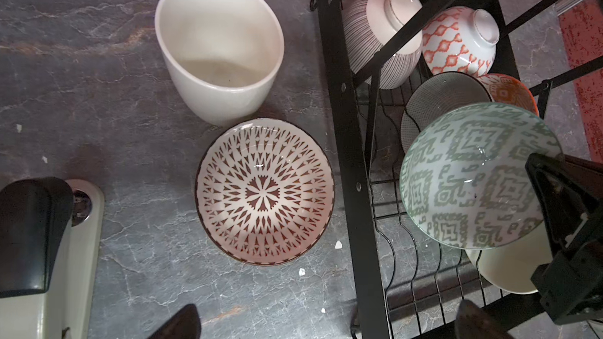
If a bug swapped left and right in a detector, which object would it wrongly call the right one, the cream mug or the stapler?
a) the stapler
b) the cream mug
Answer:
a)
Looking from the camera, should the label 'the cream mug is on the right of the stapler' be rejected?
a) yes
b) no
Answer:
b)
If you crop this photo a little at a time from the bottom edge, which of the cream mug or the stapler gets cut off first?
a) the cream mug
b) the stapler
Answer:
b)
